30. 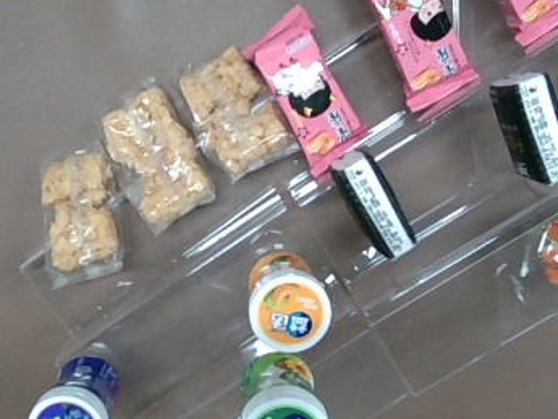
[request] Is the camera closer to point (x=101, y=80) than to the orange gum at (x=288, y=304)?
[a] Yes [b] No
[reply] [b] No
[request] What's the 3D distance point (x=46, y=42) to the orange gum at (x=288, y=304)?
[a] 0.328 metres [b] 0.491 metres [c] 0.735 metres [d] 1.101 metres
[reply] [a] 0.328 metres
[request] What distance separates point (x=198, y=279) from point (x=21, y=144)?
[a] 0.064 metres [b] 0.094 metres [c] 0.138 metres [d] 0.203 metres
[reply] [d] 0.203 metres
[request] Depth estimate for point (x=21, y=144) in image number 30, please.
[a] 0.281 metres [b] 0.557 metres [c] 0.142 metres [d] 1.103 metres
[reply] [b] 0.557 metres
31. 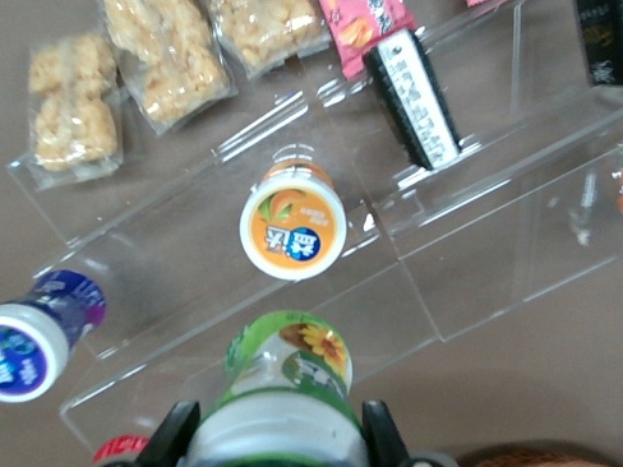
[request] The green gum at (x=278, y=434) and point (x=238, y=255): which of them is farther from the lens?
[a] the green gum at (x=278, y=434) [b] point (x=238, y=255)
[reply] [b] point (x=238, y=255)
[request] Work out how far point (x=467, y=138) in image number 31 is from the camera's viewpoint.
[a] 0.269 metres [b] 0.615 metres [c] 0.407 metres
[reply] [c] 0.407 metres
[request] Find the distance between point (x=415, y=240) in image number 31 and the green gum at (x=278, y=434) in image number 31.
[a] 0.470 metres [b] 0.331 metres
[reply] [b] 0.331 metres
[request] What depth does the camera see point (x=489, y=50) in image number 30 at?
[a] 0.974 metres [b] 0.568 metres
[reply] [b] 0.568 metres
